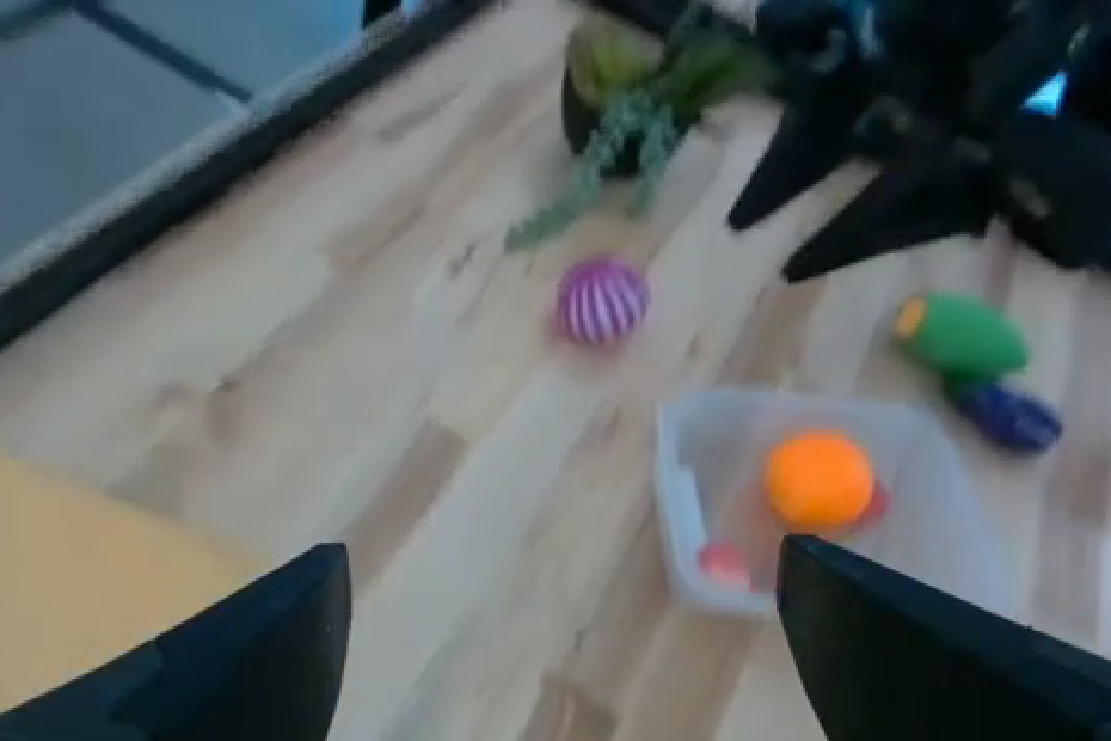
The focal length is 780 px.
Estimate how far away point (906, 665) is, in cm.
7.7
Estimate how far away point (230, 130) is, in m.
0.497
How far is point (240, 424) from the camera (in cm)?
40.3
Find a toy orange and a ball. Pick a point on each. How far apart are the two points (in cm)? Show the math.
Toy orange: at (820, 476), depth ≈ 40.3 cm
Ball: at (603, 295), depth ≈ 44.9 cm
Offset in the image plane ≈ 14.8 cm
Depth offset = 44.9 - 40.3 = 4.6 cm
Total distance = √(offset in the image plane² + depth offset²) = √(14.8² + 4.6²) = 15.5 cm
